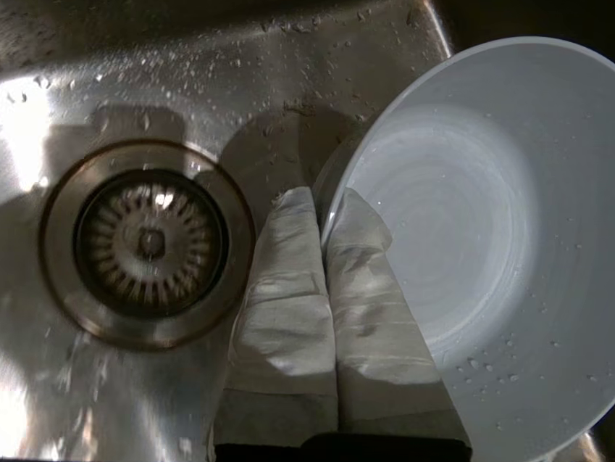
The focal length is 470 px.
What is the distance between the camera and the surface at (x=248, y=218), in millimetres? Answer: 300mm
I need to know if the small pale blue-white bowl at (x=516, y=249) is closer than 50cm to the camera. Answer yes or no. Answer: yes
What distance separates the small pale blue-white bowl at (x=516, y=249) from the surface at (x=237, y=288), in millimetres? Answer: 162mm
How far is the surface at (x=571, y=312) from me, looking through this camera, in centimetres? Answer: 19.0cm
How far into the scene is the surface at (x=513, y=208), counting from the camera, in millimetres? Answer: 198mm
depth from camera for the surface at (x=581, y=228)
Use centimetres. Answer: 19.0cm
